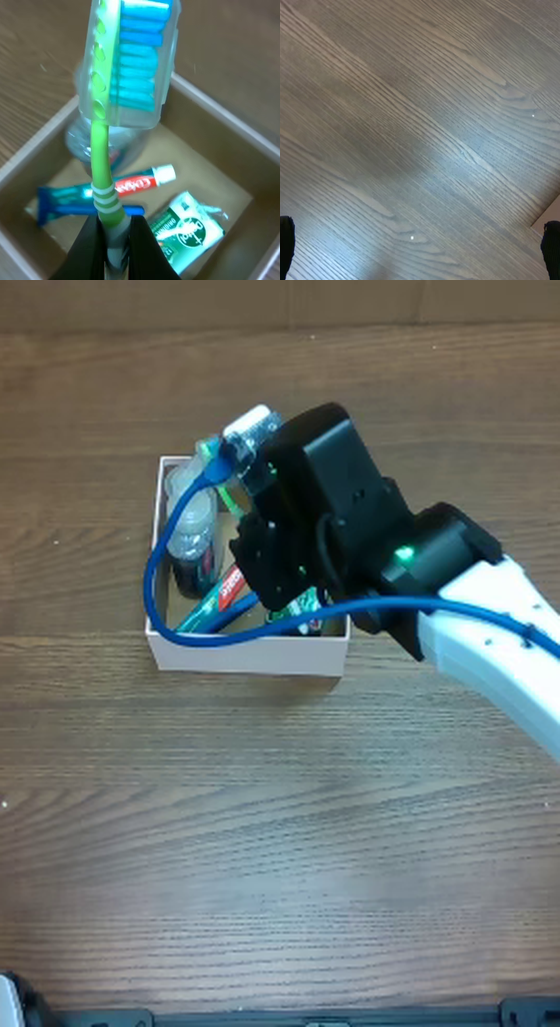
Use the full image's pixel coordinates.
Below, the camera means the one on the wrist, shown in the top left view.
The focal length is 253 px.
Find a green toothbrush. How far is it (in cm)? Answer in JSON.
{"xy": [101, 156], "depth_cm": 7.7}
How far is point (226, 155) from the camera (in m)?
0.252
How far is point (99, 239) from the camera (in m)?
0.076
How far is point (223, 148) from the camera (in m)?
0.245
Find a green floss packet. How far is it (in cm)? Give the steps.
Position in the image: (187, 229)
Endpoints: (168, 206), (206, 250)
Size in pixels = sqrt((206 - 168)^2 + (250 - 206)^2) = 58 px
Actual size ≈ 5.3 cm
Distance from the camera = focal length * actual size / size in pixels = 253 * 5.3 / 58 = 23.1 cm
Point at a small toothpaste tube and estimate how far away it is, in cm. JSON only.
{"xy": [140, 183], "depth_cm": 27.0}
